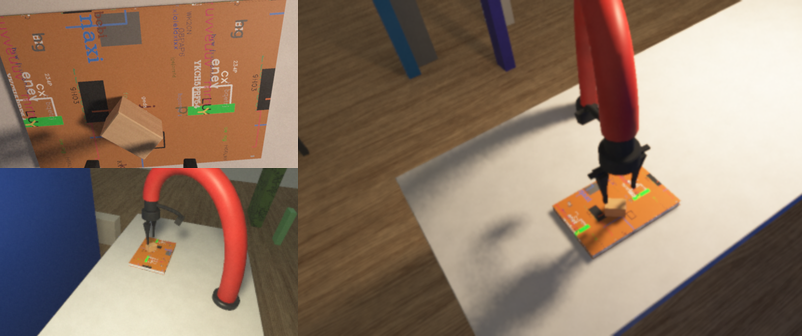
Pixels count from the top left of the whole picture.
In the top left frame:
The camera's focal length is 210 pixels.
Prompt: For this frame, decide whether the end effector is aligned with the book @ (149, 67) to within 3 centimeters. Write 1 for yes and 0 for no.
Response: 0

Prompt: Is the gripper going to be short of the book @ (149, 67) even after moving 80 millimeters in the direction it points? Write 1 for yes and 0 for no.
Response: 0

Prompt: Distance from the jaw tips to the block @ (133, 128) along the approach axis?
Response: ~26 millimeters

